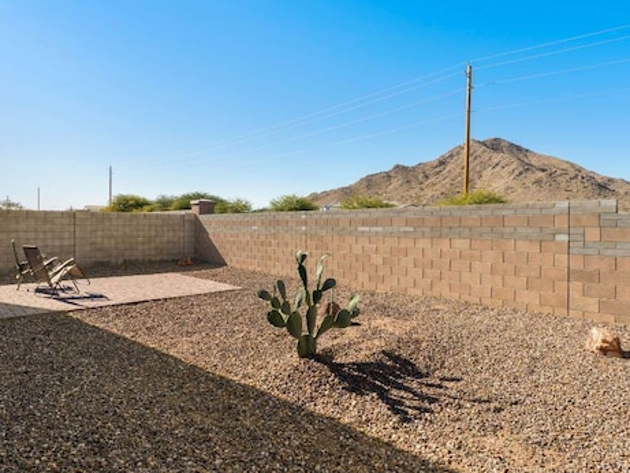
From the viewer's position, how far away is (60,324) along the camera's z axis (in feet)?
23.3

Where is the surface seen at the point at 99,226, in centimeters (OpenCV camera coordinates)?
(-738, -38, 1515)

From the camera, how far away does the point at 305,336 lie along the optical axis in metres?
5.08

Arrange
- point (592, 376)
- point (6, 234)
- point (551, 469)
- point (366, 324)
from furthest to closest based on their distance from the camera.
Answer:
point (6, 234)
point (366, 324)
point (592, 376)
point (551, 469)

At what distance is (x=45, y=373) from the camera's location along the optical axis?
478 centimetres

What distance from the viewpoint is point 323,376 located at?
15.0ft

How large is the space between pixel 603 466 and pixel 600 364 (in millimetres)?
2315

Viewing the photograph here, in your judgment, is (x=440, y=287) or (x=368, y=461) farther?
(x=440, y=287)

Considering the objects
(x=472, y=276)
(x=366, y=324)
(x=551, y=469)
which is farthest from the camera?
(x=472, y=276)

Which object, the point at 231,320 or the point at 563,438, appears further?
the point at 231,320

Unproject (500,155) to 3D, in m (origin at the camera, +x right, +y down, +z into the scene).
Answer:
(24.27, -10.59, 51.24)

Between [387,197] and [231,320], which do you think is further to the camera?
[387,197]

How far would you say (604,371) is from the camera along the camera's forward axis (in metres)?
4.40

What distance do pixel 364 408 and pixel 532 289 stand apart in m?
4.82

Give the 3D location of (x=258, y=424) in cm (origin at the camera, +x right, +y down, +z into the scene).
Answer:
(-45, 157, 359)

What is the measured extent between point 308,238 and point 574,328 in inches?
300

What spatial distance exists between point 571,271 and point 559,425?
13.7ft

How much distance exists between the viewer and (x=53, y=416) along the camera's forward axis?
3677 millimetres

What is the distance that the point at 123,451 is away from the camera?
10.2 ft

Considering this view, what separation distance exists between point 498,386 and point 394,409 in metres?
1.21

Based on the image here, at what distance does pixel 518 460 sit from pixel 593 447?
622mm

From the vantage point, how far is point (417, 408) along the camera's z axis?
3839 millimetres

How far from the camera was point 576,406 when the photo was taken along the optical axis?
363 centimetres
